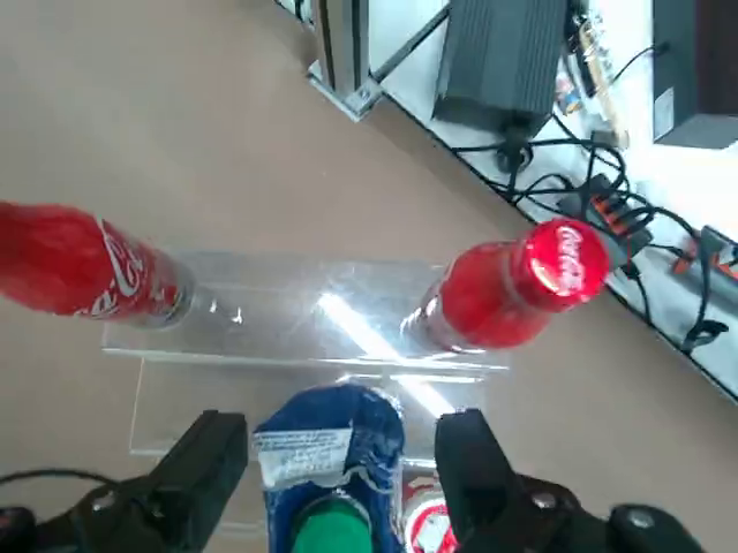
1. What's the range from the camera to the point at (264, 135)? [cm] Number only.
50
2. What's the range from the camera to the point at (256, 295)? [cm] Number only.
32
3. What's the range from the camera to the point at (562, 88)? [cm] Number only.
51
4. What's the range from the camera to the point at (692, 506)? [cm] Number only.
44
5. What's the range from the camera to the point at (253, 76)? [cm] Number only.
51
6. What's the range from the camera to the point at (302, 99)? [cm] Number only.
51
